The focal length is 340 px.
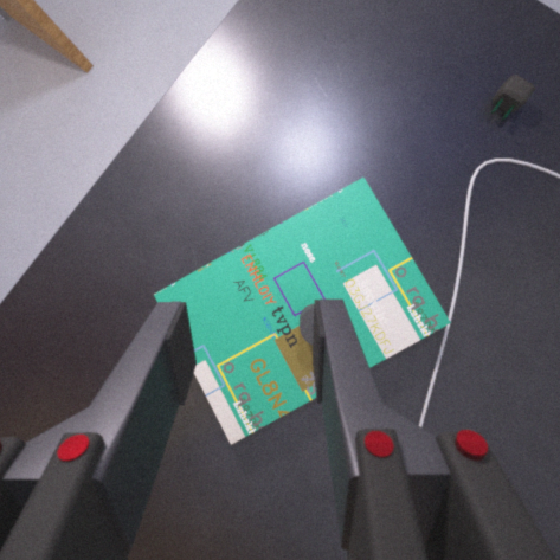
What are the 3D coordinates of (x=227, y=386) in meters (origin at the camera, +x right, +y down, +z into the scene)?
(-0.049, 0.100, 0.331)

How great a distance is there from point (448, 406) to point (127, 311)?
34.1 centimetres

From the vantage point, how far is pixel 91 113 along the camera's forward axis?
1.036 m

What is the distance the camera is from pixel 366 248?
1.075ft

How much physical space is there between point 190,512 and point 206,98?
432 millimetres

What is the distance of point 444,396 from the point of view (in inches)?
13.67

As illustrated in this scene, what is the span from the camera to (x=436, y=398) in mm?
348

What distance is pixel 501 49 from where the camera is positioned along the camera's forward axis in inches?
13.92

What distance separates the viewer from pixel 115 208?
370 mm

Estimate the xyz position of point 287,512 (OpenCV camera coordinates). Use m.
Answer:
(0.007, 0.229, 0.352)

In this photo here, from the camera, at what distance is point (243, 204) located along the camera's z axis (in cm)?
36.3

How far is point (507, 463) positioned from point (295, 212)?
323 millimetres

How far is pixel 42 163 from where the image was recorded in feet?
3.411
